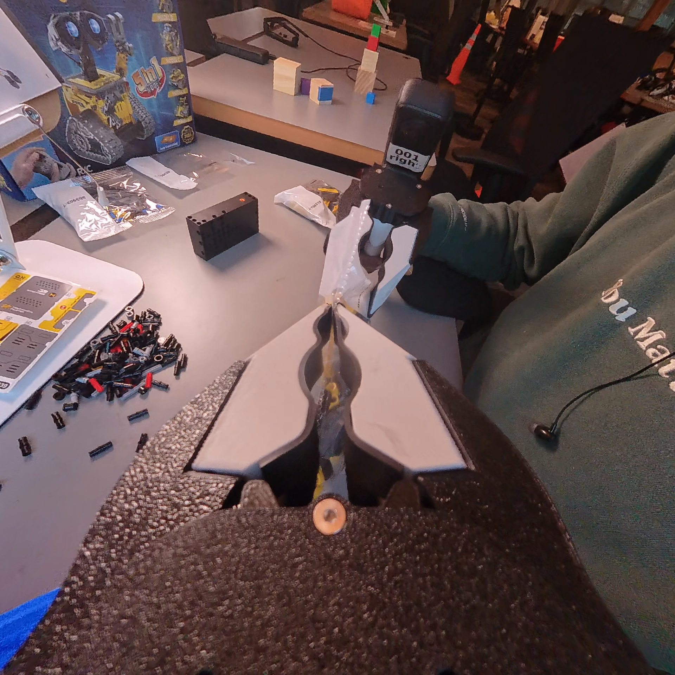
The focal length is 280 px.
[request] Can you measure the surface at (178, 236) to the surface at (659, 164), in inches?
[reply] 21.8 in.
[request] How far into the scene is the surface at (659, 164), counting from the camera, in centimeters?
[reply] 26.5 cm.
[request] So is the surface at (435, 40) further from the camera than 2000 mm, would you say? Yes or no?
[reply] Yes.
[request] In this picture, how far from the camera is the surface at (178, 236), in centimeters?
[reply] 41.3 cm.
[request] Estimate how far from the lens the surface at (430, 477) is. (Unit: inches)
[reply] 2.5 in.
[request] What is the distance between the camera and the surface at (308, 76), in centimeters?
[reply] 79.4 cm.
